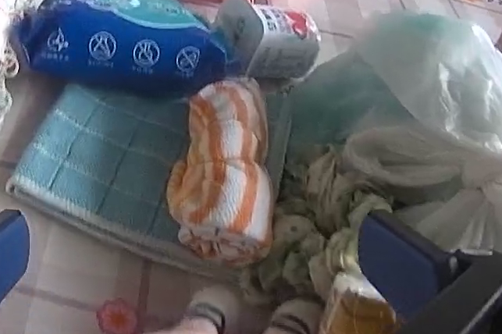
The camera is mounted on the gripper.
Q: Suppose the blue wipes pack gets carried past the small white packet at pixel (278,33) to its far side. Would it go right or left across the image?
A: right
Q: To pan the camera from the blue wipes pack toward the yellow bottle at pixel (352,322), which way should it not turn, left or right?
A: left
